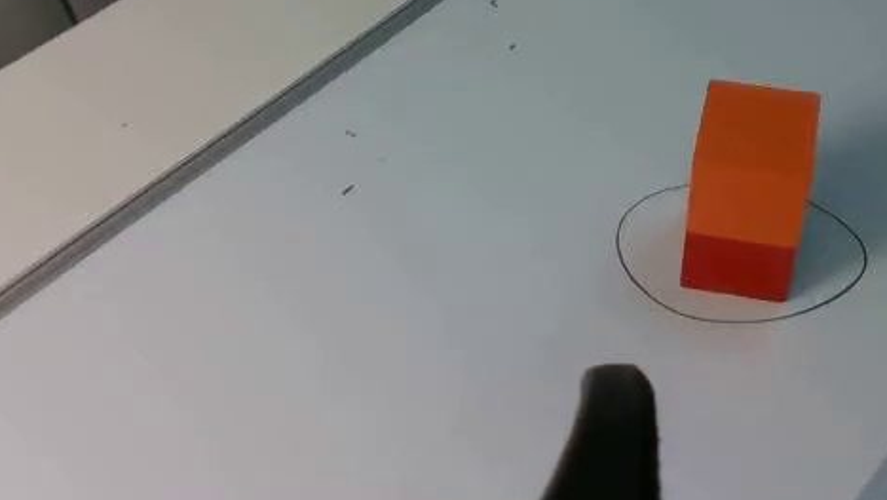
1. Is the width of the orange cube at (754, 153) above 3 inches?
Nope.
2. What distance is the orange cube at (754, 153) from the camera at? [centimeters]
The orange cube at (754, 153) sits about 48.1 centimeters away.
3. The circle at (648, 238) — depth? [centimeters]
About 57.8 centimeters from the camera.
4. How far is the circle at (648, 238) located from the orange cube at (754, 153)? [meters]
The distance is about 0.113 meters.
